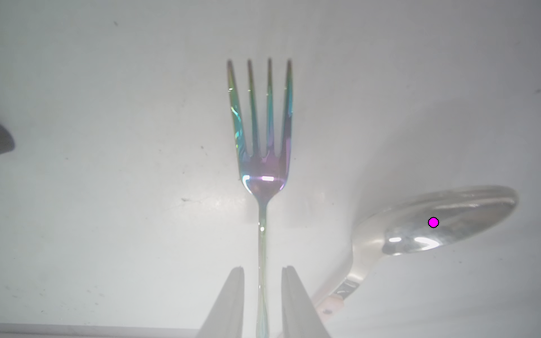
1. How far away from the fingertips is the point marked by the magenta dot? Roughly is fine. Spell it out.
Eighty-four millimetres
